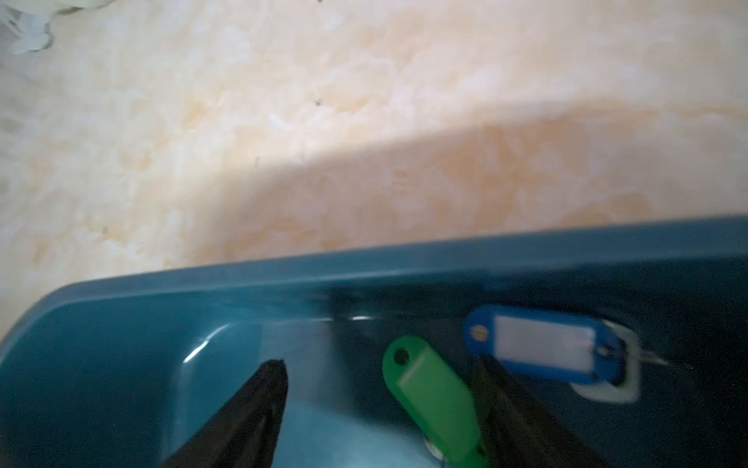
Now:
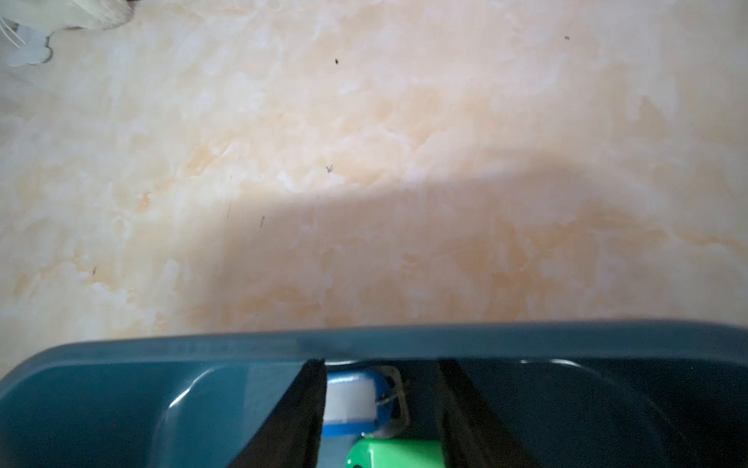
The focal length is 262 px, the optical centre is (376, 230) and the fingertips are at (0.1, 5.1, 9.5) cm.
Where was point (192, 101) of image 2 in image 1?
[184, 61]
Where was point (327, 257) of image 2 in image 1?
[320, 186]
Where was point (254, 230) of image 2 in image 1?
[250, 171]
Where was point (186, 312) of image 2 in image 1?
[191, 255]
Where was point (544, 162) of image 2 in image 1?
[530, 61]
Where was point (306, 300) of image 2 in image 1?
[302, 227]
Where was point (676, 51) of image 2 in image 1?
out of view
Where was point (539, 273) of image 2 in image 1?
[529, 170]
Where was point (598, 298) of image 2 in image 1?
[589, 185]
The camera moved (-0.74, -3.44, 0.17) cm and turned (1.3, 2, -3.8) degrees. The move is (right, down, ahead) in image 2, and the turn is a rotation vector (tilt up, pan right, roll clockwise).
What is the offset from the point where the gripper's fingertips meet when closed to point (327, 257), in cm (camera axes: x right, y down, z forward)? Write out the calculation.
Same point in image 1: (320, 186)
Lens distortion: small
Corrected for the turn = (320, 186) rotated by (-1.3, -2, 3.8) degrees = (313, 188)
Disparity in y = 188 - 257 = -69 px
Pixels from centre = 188 - 230 = -42 px
Depth = (focal length * move down - pixels from centre * move ahead) / disparity = (262 * (-3.44) - (-42) * 0.17) / (-69) = (-901.28 - (-7.14)) / (-69) = -894.14 / (-69) = 13.0 cm
Right of the camera = (x - centre x) * depth / focal length = (327 - 376) * 13.0 / 262 = -2.4 cm
Down from the camera = (y - centre y) * depth / focal length = (257 - 230) * 13.0 / 262 = 1.3 cm
Offset = (right, down, depth) - fingertips = (-2.4, 1.3, 13.0) - (0.1, 5.1, 9.5) = (-2.5, -3.8, 3.5) cm
Between the fingers? no
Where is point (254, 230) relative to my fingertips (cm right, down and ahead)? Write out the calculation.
Same point in image 1: (250, 171)
Lens distortion: small
Corrected for the turn = (250, 171) rotated by (-1.3, -2, 3.8) degrees = (243, 168)
Disparity in y = 168 - 230 = -62 px
Pixels from centre = 168 - 230 = -62 px
Depth = (focal length * move down - pixels from centre * move ahead) / disparity = (262 * (-3.44) - (-62) * 0.17) / (-62) = (-901.28 - (-10.54)) / (-62) = -890.74 / (-62) = 14.4 cm
Right of the camera = (x - centre x) * depth / focal length = (254 - 376) * 14.4 / 262 = -6.7 cm
Down from the camera = (y - centre y) * depth / focal length = (230 - 230) * 14.4 / 262 = 0.0 cm
Offset = (right, down, depth) - fingertips = (-6.7, 0.0, 14.4) - (0.1, 5.1, 9.5) = (-6.8, -5.1, 4.9) cm
Between the fingers? no
